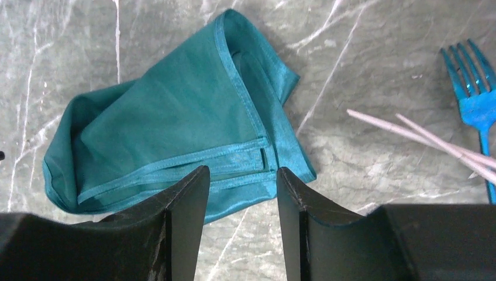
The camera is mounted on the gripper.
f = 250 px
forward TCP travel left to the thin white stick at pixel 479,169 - 1.4 cm
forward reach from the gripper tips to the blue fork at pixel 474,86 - 5.4 cm
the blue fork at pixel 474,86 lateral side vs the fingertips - Right
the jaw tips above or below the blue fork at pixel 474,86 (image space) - Below
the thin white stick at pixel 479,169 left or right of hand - Right
